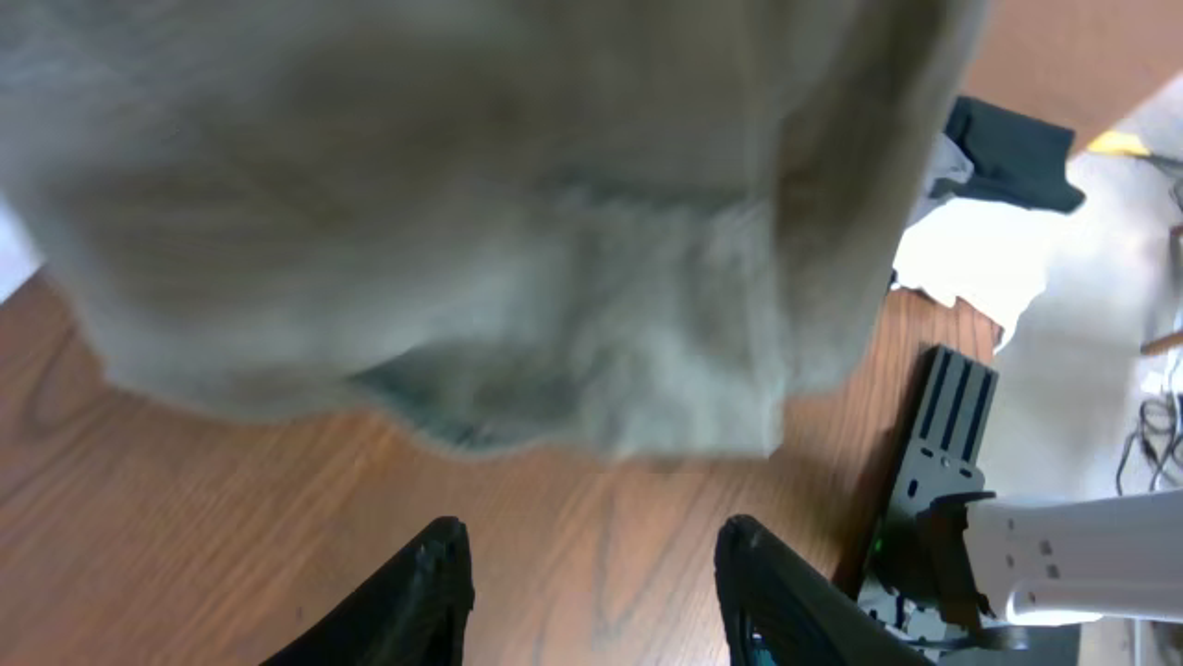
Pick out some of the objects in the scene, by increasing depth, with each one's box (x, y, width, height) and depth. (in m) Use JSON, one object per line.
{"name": "white cloth", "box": [893, 198, 175, 152], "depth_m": 0.590}
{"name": "black folded cloth", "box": [945, 96, 140, 117], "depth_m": 0.635}

